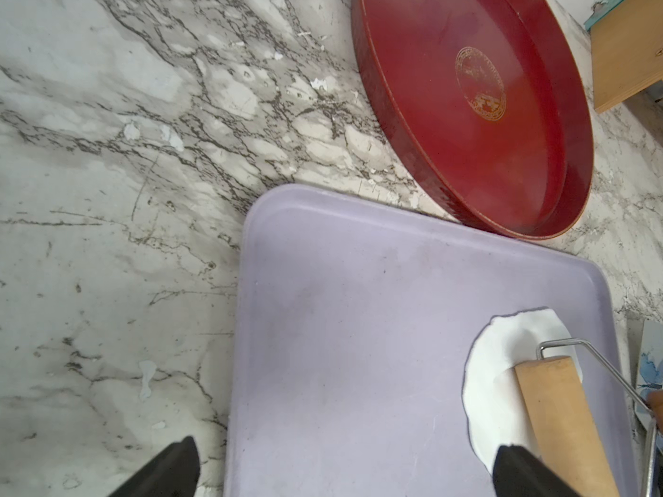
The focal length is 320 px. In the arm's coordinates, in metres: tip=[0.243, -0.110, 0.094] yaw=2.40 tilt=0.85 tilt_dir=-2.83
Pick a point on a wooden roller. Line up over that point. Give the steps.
Wooden roller: at (563, 426)
Spot straight below the gripper: (266, 418)
Offset right in the image ≈ 0.210 m
Offset up in the image ≈ -0.016 m
Image right, in the arm's axes = (cos(yaw), sin(yaw)) = (cos(2.40), sin(2.40)) = (-0.737, 0.675)
Image up, in the arm's axes = (-sin(yaw), cos(yaw)) = (-0.675, -0.737)
Move = offset right * image right + offset up * image up = 0.210 * (-0.737, 0.675) + (-0.016) * (-0.675, -0.737) = (-0.144, 0.154) m
Goal = tip + move = (0.243, -0.110) + (-0.144, 0.154) = (0.099, 0.044) m
Length of the move = sqrt((-0.144)^2 + 0.154^2) = 0.211 m
Lined up before the move (within 0.02 m)? 0.211 >= 0.02, so no
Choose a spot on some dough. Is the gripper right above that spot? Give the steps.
Dough: at (509, 339)
Spot straight below the gripper: (266, 418)
Offset right in the image ≈ 0.200 m
Offset up in the image ≈ 0.044 m
Image right, in the arm's axes = (cos(yaw), sin(yaw)) = (cos(2.40), sin(2.40)) = (-0.737, 0.675)
Image up, in the arm's axes = (-sin(yaw), cos(yaw)) = (-0.675, -0.737)
Move = offset right * image right + offset up * image up = 0.200 * (-0.737, 0.675) + 0.044 * (-0.675, -0.737) = (-0.177, 0.103) m
Goal = tip + move = (0.243, -0.110) + (-0.177, 0.103) = (0.066, -0.007) m
Length of the move = sqrt((-0.177)^2 + 0.103^2) = 0.205 m
Lined up (within 0.02 m)? 0.205 >= 0.02, so no
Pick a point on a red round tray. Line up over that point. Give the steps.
Red round tray: at (468, 72)
Spot straight below the gripper: (266, 418)
Offset right in the image ≈ 0.173 m
Offset up in the image ≈ 0.275 m
Image right, in the arm's axes = (cos(yaw), sin(yaw)) = (cos(2.40), sin(2.40)) = (-0.737, 0.675)
Image up, in the arm's axes = (-sin(yaw), cos(yaw)) = (-0.675, -0.737)
Move = offset right * image right + offset up * image up = 0.173 * (-0.737, 0.675) + 0.275 * (-0.675, -0.737) = (-0.313, -0.086) m
Goal = tip + move = (0.243, -0.110) + (-0.313, -0.086) = (-0.070, -0.196) m
Length of the move = sqrt((-0.313)^2 + (-0.086)^2) = 0.325 m
Lined up before the move (within 0.02 m)? 0.325 >= 0.02, so no
